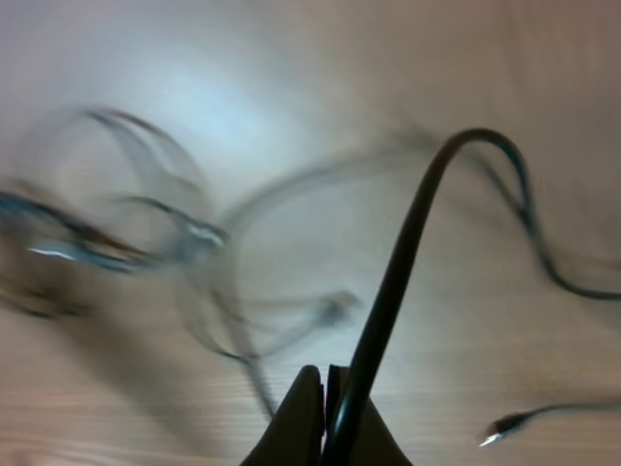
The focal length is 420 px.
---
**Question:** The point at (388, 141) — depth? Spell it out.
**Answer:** two hundred fifteen millimetres

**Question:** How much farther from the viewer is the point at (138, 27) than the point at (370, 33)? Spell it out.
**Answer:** fifty-seven millimetres

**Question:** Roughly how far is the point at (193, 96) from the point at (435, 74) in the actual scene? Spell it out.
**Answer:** one hundred forty-four millimetres

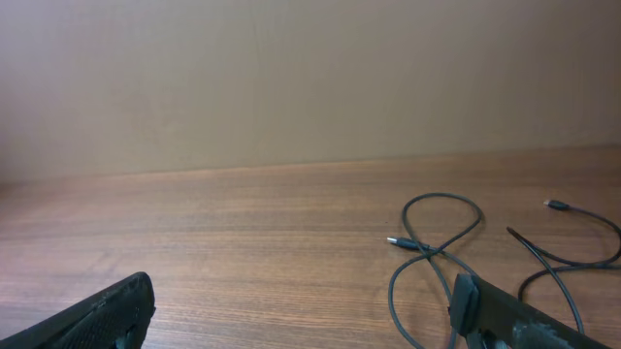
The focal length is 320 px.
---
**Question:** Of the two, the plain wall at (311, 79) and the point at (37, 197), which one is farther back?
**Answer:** the point at (37, 197)

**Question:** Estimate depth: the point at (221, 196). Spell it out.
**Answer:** five hundred seventy-two millimetres

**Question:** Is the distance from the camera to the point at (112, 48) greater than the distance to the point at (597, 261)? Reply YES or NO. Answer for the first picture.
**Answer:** YES

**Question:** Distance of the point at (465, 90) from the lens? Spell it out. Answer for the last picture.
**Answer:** five hundred thirty-nine millimetres

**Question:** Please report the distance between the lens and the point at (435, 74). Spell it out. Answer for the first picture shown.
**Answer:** one hundred ninety-two millimetres

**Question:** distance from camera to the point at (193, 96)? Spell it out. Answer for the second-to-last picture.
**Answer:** two hundred fifty-seven millimetres

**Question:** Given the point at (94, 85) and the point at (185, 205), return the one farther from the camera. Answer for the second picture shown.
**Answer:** the point at (94, 85)

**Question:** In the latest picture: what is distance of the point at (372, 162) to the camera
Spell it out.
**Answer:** six hundred seven millimetres

